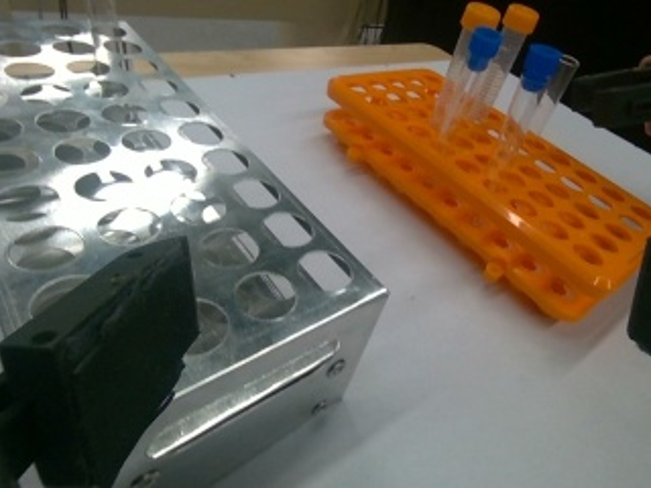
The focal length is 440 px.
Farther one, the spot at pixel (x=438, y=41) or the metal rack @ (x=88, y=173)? The spot at pixel (x=438, y=41).
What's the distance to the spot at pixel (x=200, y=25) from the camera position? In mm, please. 1596 millimeters.
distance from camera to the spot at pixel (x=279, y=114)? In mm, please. 382 millimeters.
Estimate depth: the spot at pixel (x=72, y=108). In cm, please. 19.6 centimeters.
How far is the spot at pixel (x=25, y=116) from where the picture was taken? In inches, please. 7.3 inches.
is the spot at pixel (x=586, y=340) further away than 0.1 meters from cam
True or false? True.
